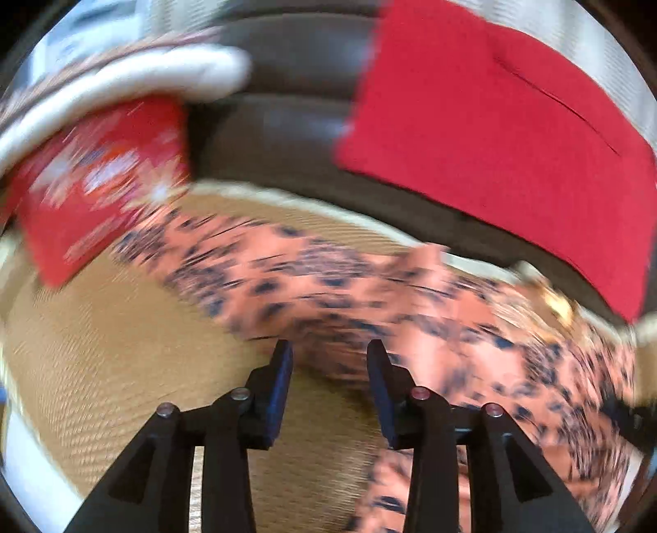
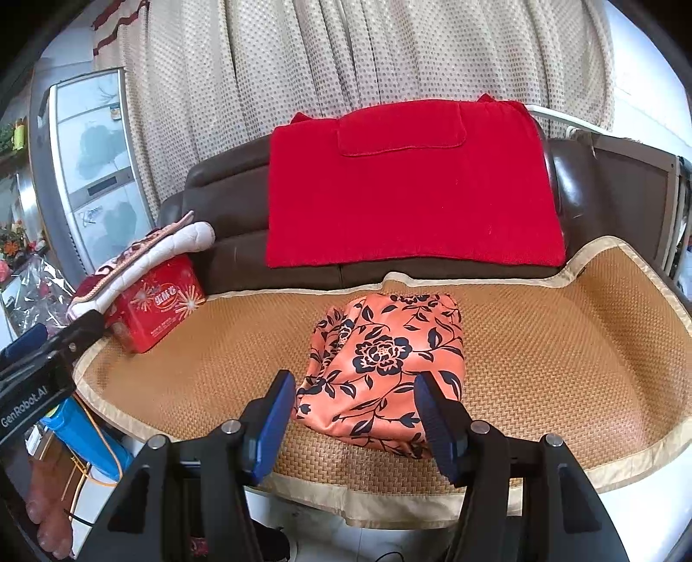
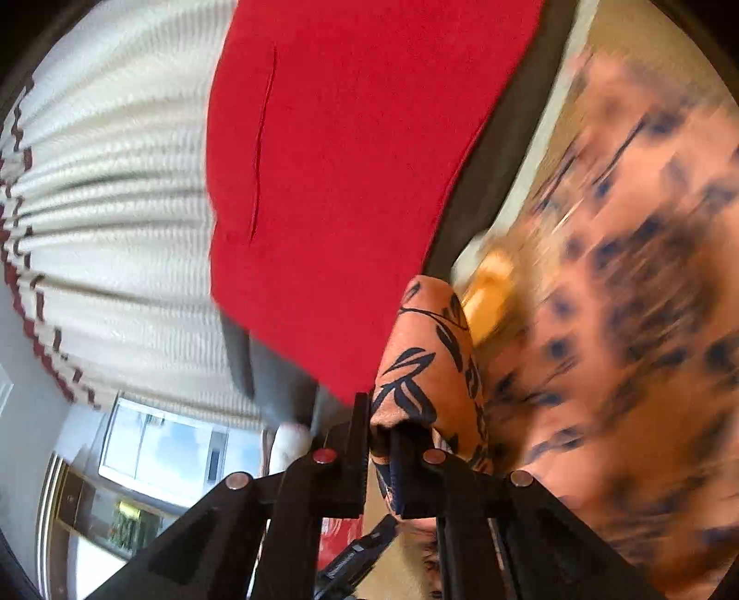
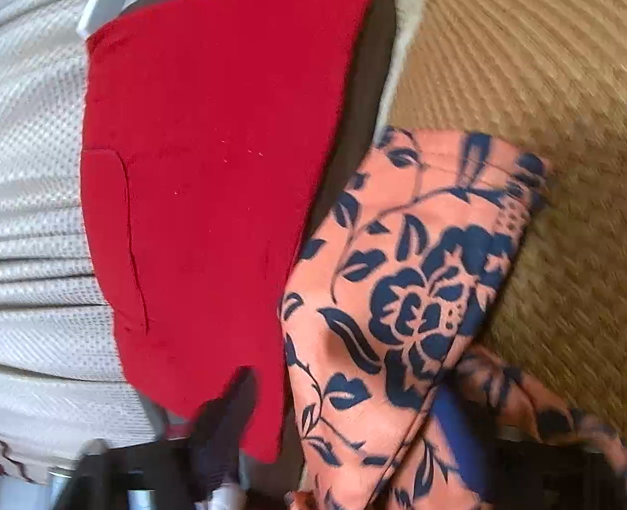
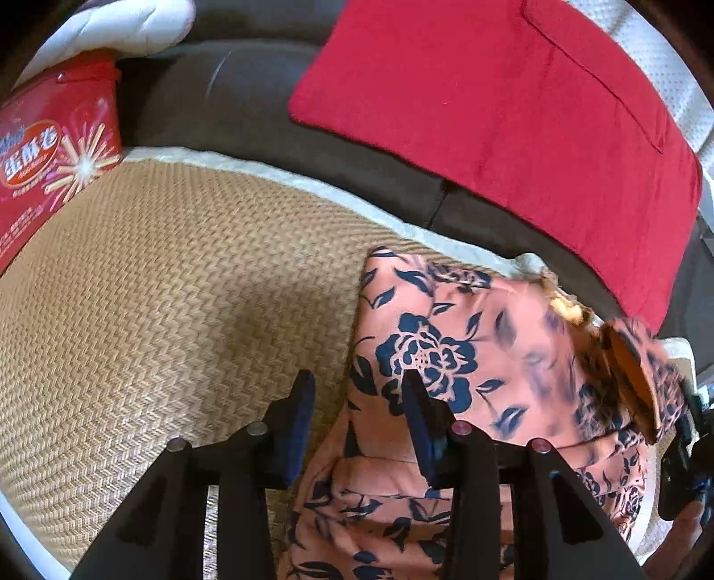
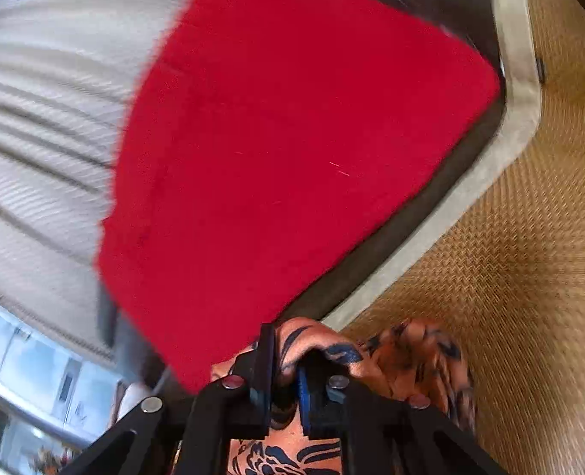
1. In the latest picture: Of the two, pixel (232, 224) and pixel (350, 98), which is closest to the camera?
Pixel (350, 98)
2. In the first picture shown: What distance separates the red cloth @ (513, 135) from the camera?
28.6 centimetres
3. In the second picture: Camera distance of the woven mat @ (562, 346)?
37.0 centimetres
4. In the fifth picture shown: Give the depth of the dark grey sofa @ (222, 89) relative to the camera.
20.6 centimetres
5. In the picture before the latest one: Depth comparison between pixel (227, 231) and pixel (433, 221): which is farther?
Pixel (433, 221)
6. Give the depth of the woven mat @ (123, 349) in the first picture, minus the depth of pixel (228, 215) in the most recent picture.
-23.0 centimetres
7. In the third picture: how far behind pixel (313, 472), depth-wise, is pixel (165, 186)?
55.0 centimetres
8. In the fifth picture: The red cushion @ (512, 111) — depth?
21.7 centimetres
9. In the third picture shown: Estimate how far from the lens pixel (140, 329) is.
96.3 centimetres
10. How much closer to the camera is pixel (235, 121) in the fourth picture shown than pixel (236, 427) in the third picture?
102.5 centimetres
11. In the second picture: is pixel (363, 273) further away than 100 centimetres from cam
No
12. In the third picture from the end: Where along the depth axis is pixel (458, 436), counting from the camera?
6.4 centimetres
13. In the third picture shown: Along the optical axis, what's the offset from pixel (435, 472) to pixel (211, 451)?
115.2 centimetres
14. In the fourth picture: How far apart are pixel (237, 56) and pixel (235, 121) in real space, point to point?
8.2 centimetres
